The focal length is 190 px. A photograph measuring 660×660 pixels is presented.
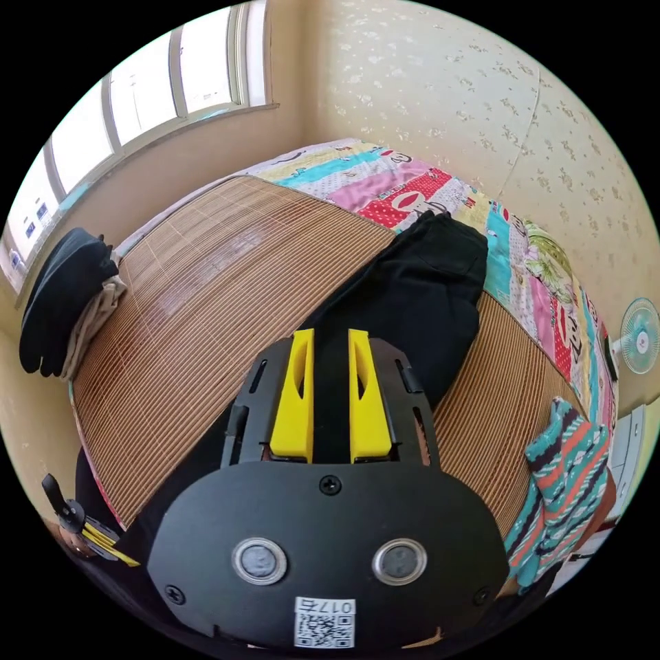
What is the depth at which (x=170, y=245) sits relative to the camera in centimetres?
39.0

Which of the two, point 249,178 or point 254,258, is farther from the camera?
point 249,178

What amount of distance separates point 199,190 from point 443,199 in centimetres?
92.7

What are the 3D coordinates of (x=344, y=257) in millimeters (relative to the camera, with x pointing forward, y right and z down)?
(356, 33, -154)

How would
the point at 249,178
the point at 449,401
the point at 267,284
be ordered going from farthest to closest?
the point at 249,178 → the point at 267,284 → the point at 449,401

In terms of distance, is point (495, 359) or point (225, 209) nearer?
point (495, 359)

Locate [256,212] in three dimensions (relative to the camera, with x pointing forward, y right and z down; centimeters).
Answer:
(42.8, -18.7, -32.6)

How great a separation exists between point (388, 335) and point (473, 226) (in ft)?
1.854

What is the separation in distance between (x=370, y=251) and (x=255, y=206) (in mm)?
354

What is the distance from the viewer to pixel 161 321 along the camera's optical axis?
0.295 meters

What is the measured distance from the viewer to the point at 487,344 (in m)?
0.278

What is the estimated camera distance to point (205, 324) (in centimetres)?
29.2

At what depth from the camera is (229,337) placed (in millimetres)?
282

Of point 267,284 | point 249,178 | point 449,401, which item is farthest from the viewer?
point 249,178

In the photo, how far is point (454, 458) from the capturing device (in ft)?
0.668

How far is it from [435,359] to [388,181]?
0.658m

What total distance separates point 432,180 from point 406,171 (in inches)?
4.60

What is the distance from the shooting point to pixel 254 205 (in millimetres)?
446

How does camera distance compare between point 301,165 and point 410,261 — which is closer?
point 410,261

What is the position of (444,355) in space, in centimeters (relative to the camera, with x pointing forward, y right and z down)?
(23.8, 16.3, 2.7)

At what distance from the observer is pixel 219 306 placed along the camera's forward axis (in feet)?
1.009

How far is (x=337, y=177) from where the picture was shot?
52.9 cm

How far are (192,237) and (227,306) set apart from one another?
294 millimetres
